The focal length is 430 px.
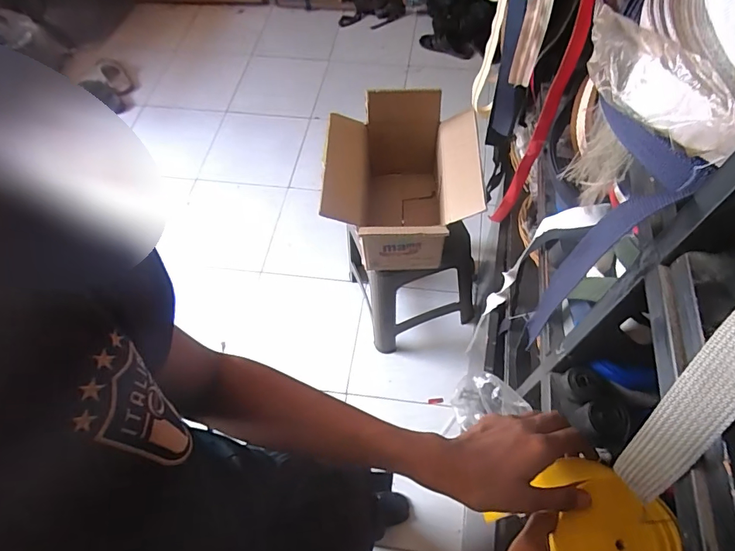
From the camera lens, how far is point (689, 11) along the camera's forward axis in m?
0.226

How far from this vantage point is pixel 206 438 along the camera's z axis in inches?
15.76

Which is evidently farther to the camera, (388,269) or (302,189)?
(302,189)

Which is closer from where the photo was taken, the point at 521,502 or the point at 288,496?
the point at 521,502

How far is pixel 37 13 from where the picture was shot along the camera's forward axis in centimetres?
197.0

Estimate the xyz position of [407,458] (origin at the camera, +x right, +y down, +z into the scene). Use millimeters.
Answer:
(35, 156, 365)

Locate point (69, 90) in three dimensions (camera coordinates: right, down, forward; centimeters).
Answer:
(-128.0, -80.3, 200.8)

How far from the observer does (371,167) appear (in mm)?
1163

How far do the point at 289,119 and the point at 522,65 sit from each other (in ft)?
5.115

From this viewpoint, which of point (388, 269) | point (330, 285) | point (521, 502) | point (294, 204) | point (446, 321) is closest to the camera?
point (521, 502)

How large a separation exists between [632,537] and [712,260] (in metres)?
0.254

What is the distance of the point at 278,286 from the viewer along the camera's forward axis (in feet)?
5.353

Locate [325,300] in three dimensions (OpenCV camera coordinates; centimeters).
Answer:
(-14.9, 9.4, 162.0)

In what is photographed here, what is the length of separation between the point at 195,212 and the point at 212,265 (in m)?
0.280

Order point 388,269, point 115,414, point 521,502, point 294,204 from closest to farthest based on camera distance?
point 115,414 → point 521,502 → point 388,269 → point 294,204

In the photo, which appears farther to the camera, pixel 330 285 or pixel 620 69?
pixel 330 285

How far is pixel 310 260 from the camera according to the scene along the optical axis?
5.436 feet

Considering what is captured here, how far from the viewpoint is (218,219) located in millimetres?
1746

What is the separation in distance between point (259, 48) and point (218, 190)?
0.918 metres

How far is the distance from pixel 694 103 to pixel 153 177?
201.2 cm

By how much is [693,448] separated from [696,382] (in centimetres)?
3.2

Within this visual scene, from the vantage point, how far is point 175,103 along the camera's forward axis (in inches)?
81.98

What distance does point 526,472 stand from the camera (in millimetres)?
339
